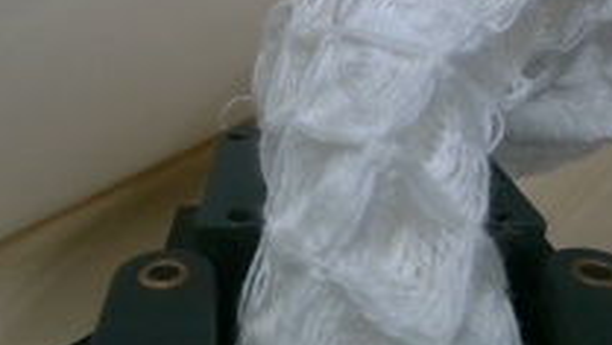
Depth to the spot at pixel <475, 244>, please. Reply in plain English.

In camera coordinates, the spot at pixel <475, 244> has a depth of 6.8 cm.

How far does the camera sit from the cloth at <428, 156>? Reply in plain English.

The cloth at <428, 156> sits 6.8 cm from the camera.

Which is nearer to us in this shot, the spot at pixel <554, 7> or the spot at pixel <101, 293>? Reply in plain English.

Comparing the spot at pixel <554, 7> and the spot at pixel <101, 293>, the smaller distance from the camera belongs to the spot at pixel <554, 7>.

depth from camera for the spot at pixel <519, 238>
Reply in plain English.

The spot at pixel <519, 238> sits 8.2 cm from the camera.

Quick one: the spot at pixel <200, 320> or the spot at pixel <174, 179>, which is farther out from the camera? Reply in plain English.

For the spot at pixel <174, 179> versus the spot at pixel <200, 320>, the deeper object is the spot at pixel <174, 179>.

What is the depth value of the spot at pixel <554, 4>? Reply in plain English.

The camera is separated from the spot at pixel <554, 4> by 7.5 cm.

